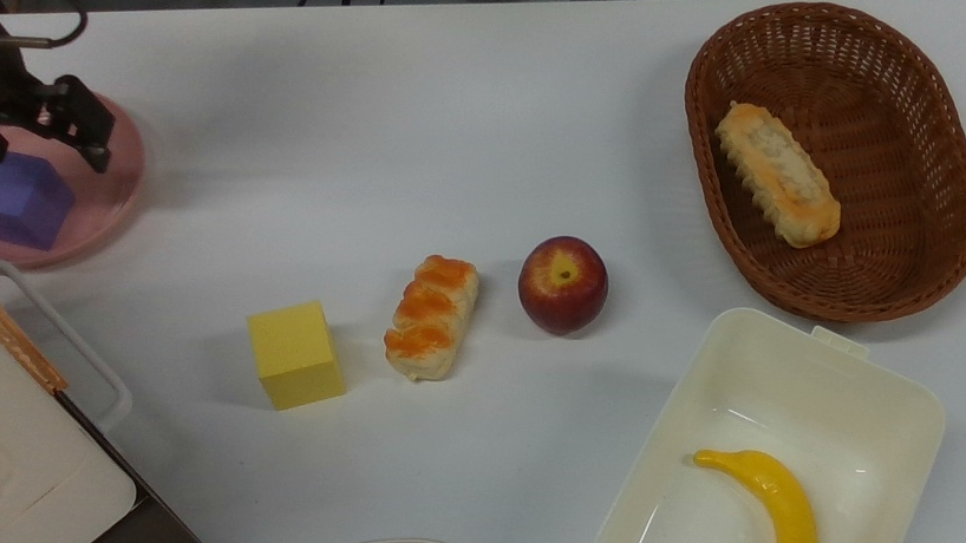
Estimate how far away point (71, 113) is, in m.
0.796
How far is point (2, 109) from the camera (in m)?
0.796
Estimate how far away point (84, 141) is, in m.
0.839
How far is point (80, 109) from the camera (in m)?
0.803
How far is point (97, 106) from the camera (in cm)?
82.1
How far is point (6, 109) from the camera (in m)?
0.797
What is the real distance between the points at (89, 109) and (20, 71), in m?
0.052
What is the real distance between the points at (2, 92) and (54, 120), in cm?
5.7
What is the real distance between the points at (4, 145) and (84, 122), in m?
0.137
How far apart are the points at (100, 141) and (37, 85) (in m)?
0.058
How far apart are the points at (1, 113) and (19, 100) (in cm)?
1.9
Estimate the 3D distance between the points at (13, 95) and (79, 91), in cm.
4.5
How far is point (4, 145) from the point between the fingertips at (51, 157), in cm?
4.3
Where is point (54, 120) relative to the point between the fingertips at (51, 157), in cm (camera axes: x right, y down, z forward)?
3.6, -1.4, -6.7
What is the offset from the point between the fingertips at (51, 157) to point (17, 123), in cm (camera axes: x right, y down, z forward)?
1.6, -0.8, -8.3
